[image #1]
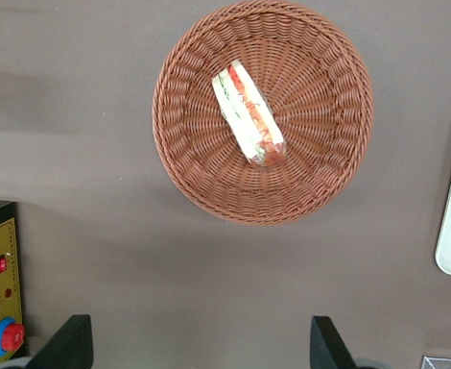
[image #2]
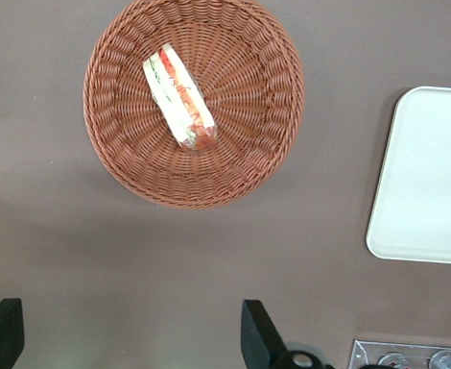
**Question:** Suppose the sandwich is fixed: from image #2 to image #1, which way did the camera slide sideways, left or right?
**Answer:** left

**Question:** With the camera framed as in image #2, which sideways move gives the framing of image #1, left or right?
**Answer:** left

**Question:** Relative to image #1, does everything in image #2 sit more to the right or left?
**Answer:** left

